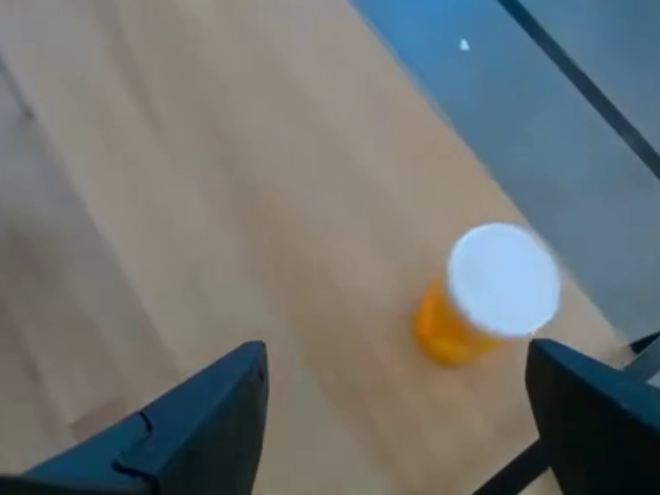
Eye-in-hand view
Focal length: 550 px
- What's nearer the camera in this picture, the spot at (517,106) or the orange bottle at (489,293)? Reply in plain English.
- It looks like the orange bottle at (489,293) is nearer.
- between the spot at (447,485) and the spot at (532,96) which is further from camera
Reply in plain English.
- The spot at (532,96) is more distant.
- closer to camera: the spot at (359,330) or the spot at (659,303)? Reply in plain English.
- the spot at (359,330)
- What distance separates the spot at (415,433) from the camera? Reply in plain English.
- 23.9 cm.
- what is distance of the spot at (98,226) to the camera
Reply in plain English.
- It's about 26.1 cm away.
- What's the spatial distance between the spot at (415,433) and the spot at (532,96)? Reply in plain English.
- About 168.0 cm, straight-line.
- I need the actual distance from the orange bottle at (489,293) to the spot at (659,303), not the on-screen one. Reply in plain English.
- 150.9 cm or so.
